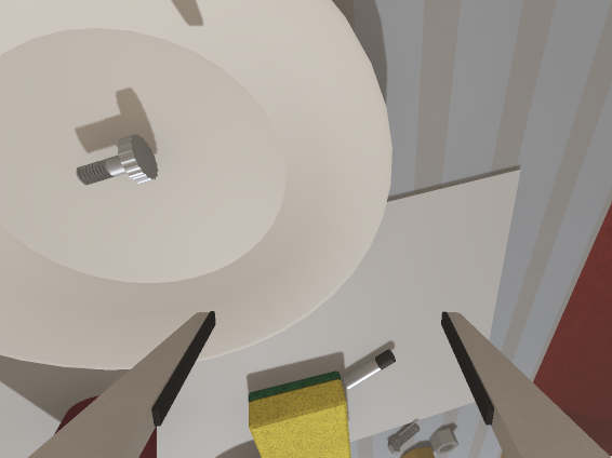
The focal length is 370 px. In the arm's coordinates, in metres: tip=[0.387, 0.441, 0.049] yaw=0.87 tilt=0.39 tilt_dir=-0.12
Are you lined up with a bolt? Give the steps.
Bolt: pixel (128, 160)
Spot straight below the gripper: (298, 192)
Error right in the picture ≈ -0.065 m
Error up in the picture ≈ 0.033 m
Picture right, in the arm's axes = (cos(yaw), sin(yaw)) = (cos(0.87), sin(0.87)) = (0.645, 0.764)
Picture up, in the arm's axes = (-sin(yaw), cos(yaw)) = (-0.764, 0.645)
Move = error right × picture right + error up × picture up = -0.065 × (0.645, 0.764) + 0.033 × (-0.764, 0.645) = (-0.067, -0.028) m
Goal = tip + move = (0.387, 0.441) + (-0.067, -0.028) = (0.320, 0.413) m
Distance to move = √((-0.067)² + (-0.028)²) = 0.073 m
Lined up (within 0.02 m)? 0.073 ≥ 0.02, so no
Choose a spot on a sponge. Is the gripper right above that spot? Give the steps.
Sponge: pixel (301, 419)
Spot straight below the gripper: (298, 192)
Error right in the picture ≈ -0.012 m
Error up in the picture ≈ -0.183 m
Picture right, in the arm's axes = (cos(yaw), sin(yaw)) = (cos(0.87), sin(0.87)) = (0.645, 0.764)
Picture up, in the arm's axes = (-sin(yaw), cos(yaw)) = (-0.764, 0.645)
Move = error right × picture right + error up × picture up = -0.012 × (0.645, 0.764) + (-0.183) × (-0.764, 0.645) = (0.132, -0.127) m
Goal = tip + move = (0.387, 0.441) + (0.132, -0.127) = (0.519, 0.314) m
Distance to move = √(0.132² + (-0.127)²) = 0.183 m
Lined up (within 0.02 m)? 0.183 ≥ 0.02, so no
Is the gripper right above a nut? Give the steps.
Nut: pixel (443, 441)
Spot straight below the gripper: (298, 192)
Error right in the picture ≈ 0.138 m
Error up in the picture ≈ -0.340 m
Picture right, in the arm's axes = (cos(yaw), sin(yaw)) = (cos(0.87), sin(0.87)) = (0.645, 0.764)
Picture up, in the arm's axes = (-sin(yaw), cos(yaw)) = (-0.764, 0.645)
Move = error right × picture right + error up × picture up = 0.138 × (0.645, 0.764) + (-0.340) × (-0.764, 0.645) = (0.349, -0.114) m
Goal = tip + move = (0.387, 0.441) + (0.349, -0.114) = (0.736, 0.327) m
Distance to move = √(0.349² + (-0.114)²) = 0.367 m
Lined up (within 0.02 m)? 0.367 ≥ 0.02, so no
